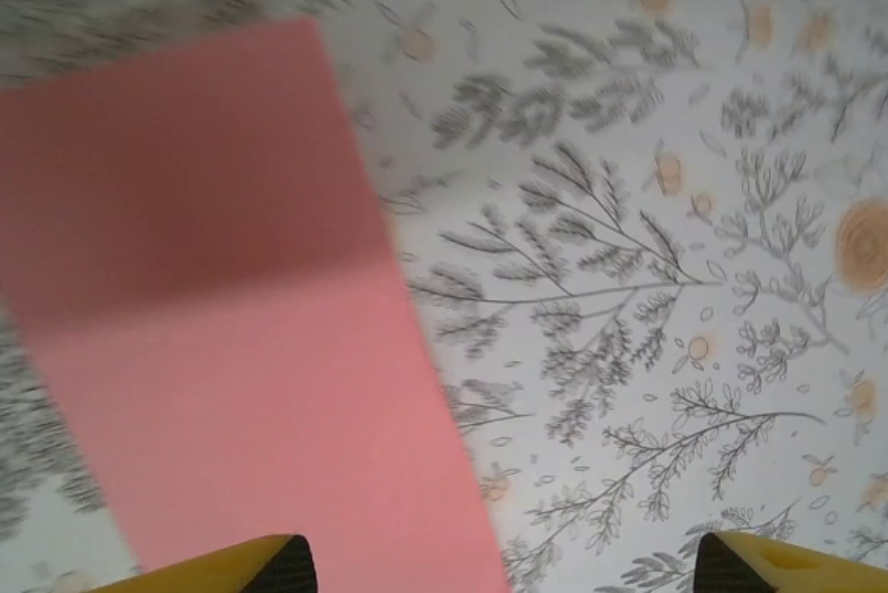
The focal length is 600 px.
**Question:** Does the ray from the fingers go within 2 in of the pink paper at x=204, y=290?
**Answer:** no

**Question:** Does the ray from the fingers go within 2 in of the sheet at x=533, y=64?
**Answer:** no

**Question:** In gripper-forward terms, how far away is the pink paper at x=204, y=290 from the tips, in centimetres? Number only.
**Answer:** 9.1

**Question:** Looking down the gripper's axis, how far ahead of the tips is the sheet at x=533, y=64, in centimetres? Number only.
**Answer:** 14.8

